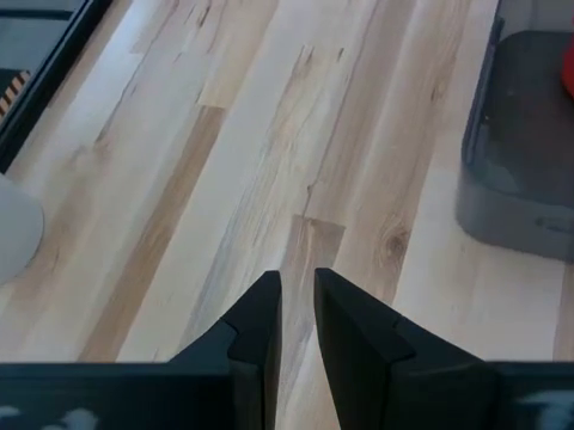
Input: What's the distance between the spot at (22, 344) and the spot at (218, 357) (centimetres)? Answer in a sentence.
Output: The spot at (22, 344) and the spot at (218, 357) are 33.2 centimeters apart.
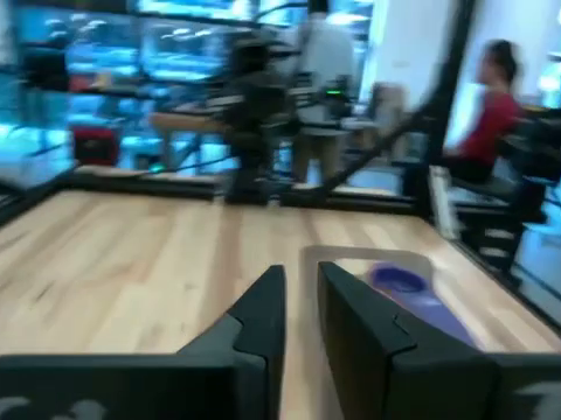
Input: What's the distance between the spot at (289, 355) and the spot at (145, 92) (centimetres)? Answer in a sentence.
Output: The spot at (289, 355) and the spot at (145, 92) are 333.1 centimeters apart.
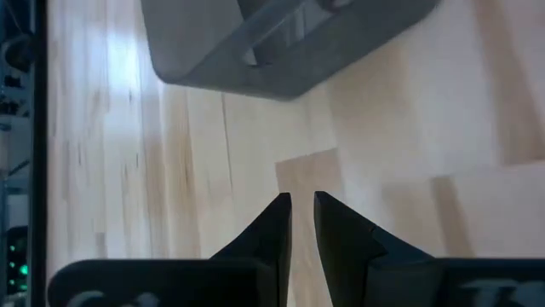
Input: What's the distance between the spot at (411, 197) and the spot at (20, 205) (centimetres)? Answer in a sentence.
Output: The spot at (411, 197) and the spot at (20, 205) are 59.3 centimeters apart.
